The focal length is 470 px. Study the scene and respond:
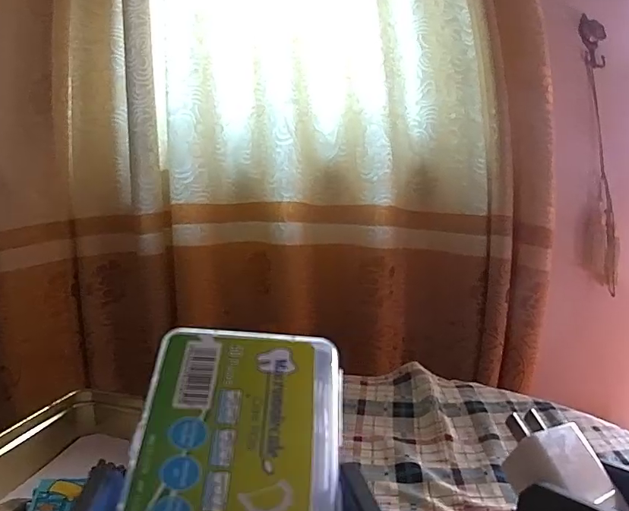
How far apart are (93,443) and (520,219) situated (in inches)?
26.25

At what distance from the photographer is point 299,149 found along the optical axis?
27.91 inches

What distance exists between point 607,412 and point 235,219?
0.926 metres

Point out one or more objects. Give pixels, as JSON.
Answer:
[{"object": "clear floss box", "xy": [232, 468]}]

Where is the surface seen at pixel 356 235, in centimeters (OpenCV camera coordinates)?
(6.6, -3.2, 72.4)

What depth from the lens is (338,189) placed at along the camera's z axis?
74.7cm

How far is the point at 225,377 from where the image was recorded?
0.118 metres

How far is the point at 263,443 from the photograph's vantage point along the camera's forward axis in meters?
0.103

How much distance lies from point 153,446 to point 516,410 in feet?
1.347

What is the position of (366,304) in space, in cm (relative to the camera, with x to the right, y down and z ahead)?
(8.2, 7.5, 72.4)

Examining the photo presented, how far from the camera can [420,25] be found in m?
0.741

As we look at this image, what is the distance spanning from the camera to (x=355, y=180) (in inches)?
28.69

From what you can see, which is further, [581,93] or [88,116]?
[581,93]

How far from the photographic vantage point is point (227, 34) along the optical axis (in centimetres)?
70.0

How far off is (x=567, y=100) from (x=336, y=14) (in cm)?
49.5

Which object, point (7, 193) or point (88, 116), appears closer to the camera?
point (7, 193)

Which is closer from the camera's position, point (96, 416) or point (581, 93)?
point (96, 416)

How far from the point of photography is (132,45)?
674mm
